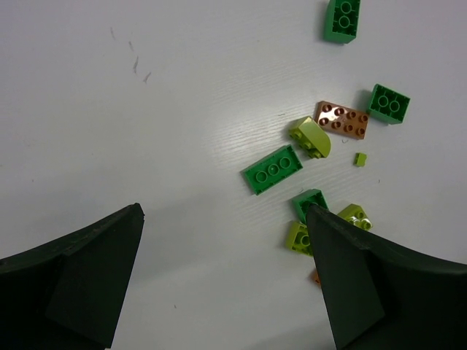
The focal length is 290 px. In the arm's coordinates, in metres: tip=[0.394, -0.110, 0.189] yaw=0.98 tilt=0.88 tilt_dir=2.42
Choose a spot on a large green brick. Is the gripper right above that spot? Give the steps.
Large green brick: at (343, 12)
Where the gripper would land: (206, 192)
Error right in the picture ≈ 0.154 m
Error up in the picture ≈ 0.201 m
Picture right, in the arm's axes = (cos(yaw), sin(yaw)) = (cos(0.98), sin(0.98)) = (0.557, 0.830)
Picture up, in the arm's axes = (-sin(yaw), cos(yaw)) = (-0.830, 0.557)
Move = error right × picture right + error up × picture up = 0.154 × (0.557, 0.830) + 0.201 × (-0.830, 0.557) = (-0.081, 0.240) m
New position = tip + move = (0.394, -0.110) + (-0.081, 0.240) = (0.313, 0.130) m
Length of the move = √((-0.081)² + 0.240²) = 0.253 m
Lined up (within 0.02 m)? 0.253 ≥ 0.02, so no
